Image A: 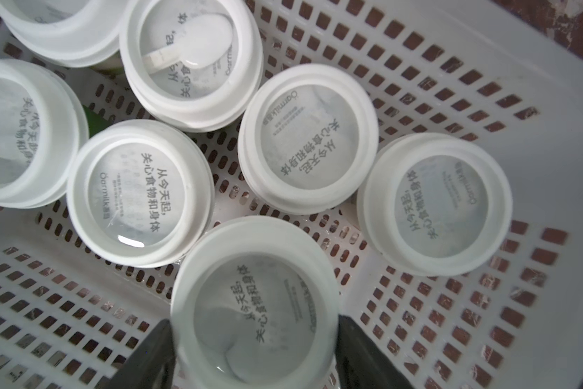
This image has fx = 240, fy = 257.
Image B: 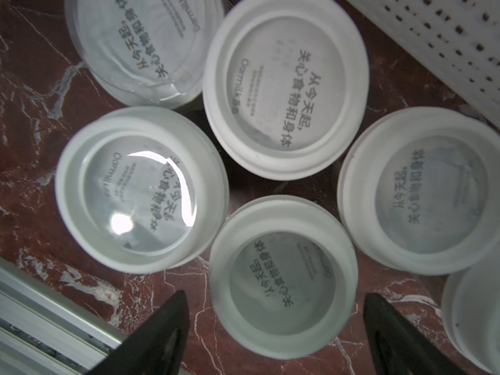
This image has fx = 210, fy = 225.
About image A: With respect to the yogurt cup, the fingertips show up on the left side of the frame.
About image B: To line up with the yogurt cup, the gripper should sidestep left.
